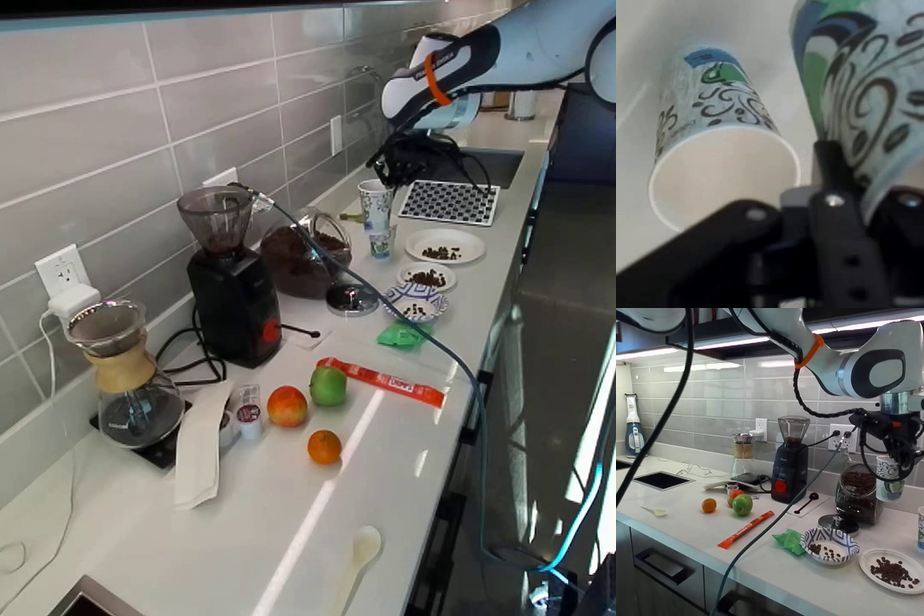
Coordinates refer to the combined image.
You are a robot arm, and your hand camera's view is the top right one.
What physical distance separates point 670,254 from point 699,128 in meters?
0.182

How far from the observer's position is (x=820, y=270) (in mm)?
98

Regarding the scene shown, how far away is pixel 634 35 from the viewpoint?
0.357 m

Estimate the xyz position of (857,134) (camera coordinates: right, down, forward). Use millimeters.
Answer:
(22, -5, 144)

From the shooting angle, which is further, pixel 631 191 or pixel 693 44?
pixel 631 191

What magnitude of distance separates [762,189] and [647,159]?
0.414ft

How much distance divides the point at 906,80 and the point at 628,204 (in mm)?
358

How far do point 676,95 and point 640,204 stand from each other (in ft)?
0.531

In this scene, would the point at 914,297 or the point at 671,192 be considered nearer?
the point at 914,297

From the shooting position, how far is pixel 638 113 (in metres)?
0.398

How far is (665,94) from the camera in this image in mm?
344

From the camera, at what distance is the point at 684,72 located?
1.131 feet

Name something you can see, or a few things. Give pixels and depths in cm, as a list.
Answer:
- standing cup [719,98]: 31.1 cm
- held cup [913,56]: 14.4 cm

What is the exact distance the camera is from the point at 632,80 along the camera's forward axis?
379 mm

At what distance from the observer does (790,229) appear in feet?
0.415

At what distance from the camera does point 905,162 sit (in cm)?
12.5

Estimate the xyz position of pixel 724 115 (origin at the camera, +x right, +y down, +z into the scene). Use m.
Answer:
(-0.025, -0.021, 0.295)

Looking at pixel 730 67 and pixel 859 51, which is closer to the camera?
pixel 859 51
